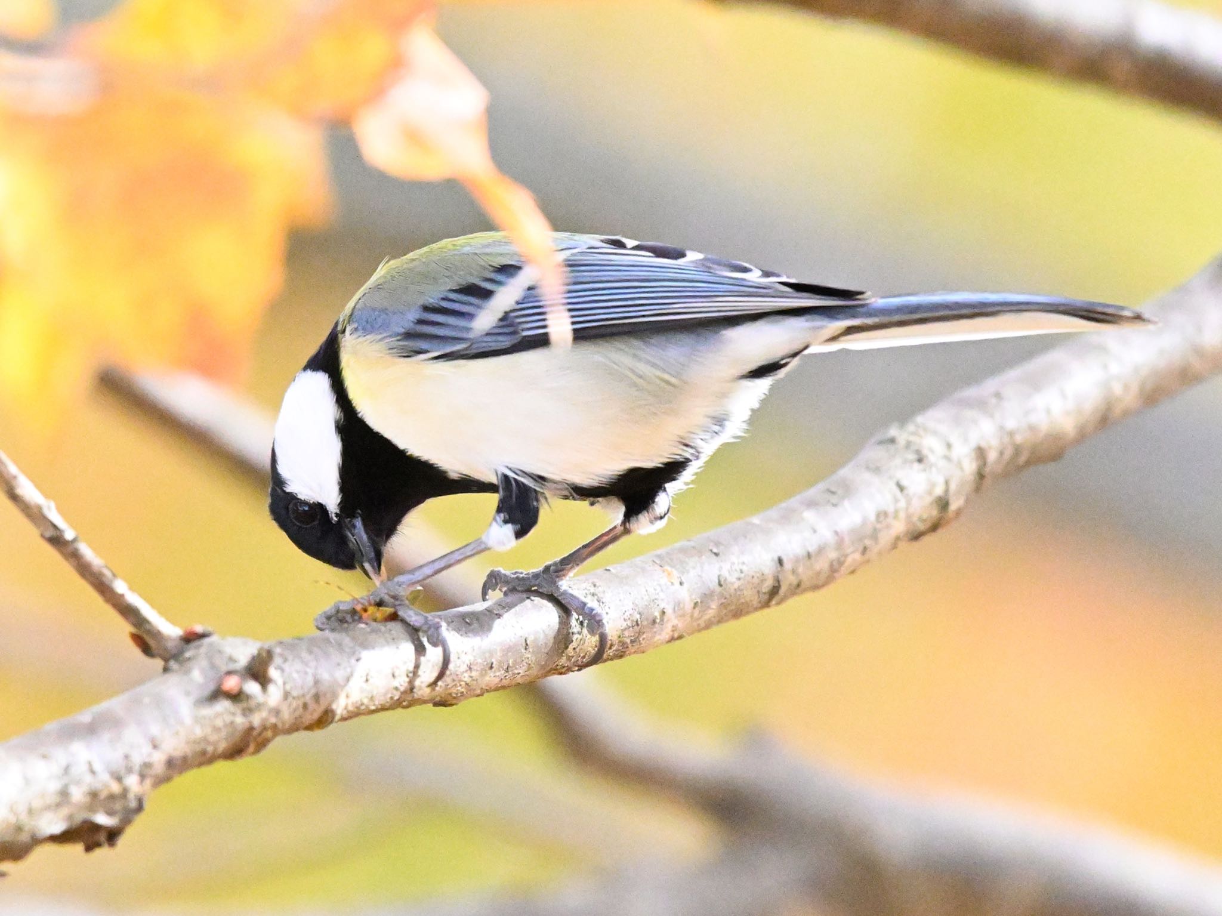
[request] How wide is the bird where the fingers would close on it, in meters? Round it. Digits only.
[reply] 0.06
